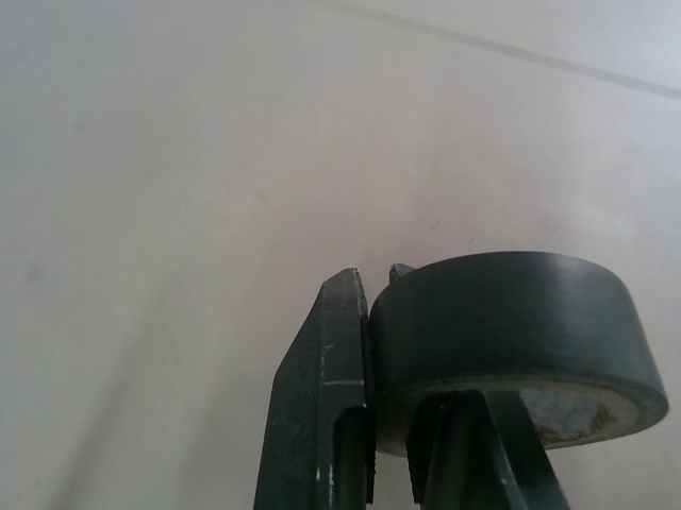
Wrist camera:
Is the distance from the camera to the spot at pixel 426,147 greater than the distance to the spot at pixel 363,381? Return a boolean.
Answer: true
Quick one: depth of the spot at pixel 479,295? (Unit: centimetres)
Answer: Roughly 6.3 centimeters.
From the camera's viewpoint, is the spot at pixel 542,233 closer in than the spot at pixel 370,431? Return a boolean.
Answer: false
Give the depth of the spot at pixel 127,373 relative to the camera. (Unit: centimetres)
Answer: The depth is 11.0 centimeters.
